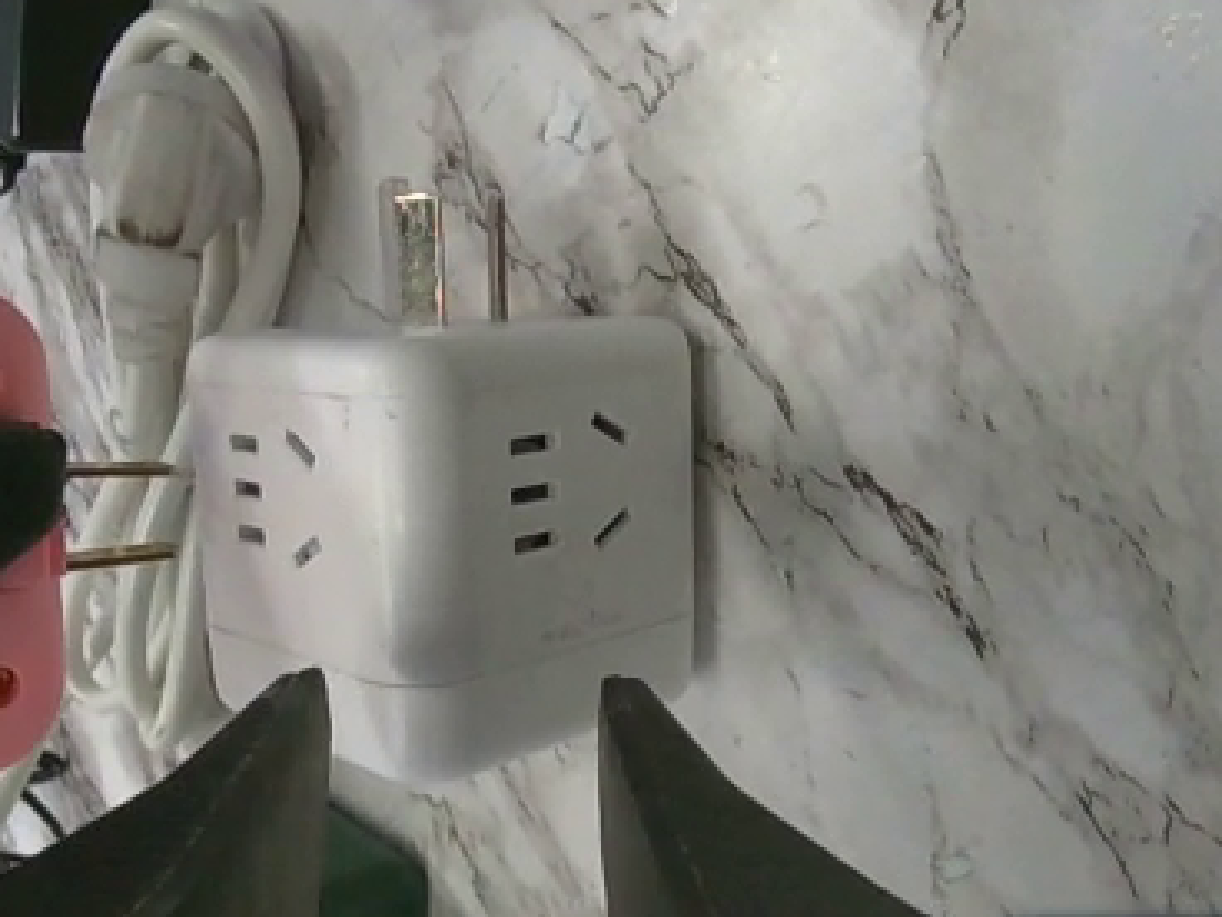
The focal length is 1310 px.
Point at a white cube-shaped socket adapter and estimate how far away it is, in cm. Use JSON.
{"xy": [449, 519], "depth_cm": 15.9}
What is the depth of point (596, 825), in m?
0.226
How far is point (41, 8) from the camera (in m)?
0.279
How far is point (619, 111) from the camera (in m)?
0.194
